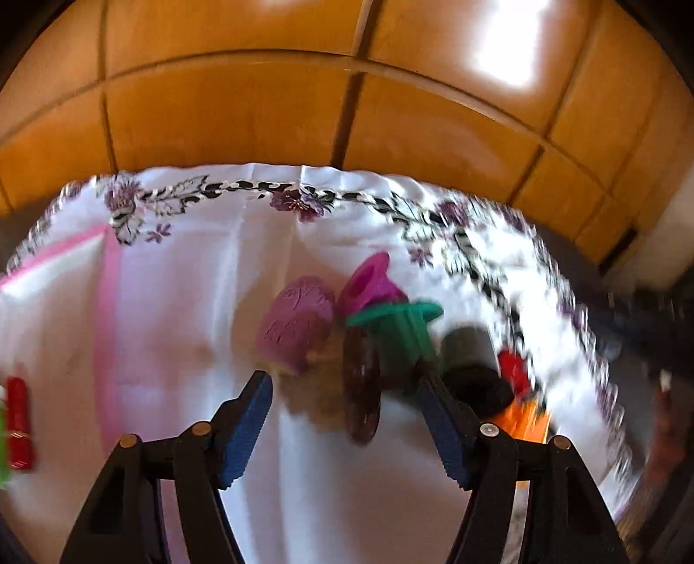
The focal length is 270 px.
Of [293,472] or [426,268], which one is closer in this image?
[293,472]

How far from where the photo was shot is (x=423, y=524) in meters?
0.108

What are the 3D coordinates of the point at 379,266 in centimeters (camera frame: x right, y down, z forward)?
(2.3, -1.1, 18.8)

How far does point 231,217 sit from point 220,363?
0.481 feet

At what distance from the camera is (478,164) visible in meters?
0.418

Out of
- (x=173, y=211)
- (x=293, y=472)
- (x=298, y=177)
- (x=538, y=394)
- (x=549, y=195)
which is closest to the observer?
(x=293, y=472)

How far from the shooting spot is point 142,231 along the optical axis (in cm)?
20.3

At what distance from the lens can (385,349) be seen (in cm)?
15.8

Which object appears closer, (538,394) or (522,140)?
(538,394)

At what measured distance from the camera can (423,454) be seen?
142 millimetres

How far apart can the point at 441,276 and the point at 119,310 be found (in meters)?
0.287

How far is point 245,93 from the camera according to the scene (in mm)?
279

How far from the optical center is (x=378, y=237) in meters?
0.268

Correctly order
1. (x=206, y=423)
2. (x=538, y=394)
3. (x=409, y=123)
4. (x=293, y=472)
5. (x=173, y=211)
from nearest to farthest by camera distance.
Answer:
(x=206, y=423)
(x=293, y=472)
(x=538, y=394)
(x=173, y=211)
(x=409, y=123)

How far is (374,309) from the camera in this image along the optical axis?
0.173 metres

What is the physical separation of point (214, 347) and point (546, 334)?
1.071 feet

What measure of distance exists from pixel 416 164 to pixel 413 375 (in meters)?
0.377

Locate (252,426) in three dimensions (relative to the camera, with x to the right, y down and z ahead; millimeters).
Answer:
(-34, 51, 82)

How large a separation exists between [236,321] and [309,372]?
0.062m

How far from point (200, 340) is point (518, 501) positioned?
0.864ft

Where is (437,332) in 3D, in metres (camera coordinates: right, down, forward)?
(0.075, 0.040, 0.211)

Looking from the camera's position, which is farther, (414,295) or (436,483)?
(414,295)

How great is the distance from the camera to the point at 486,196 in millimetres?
475
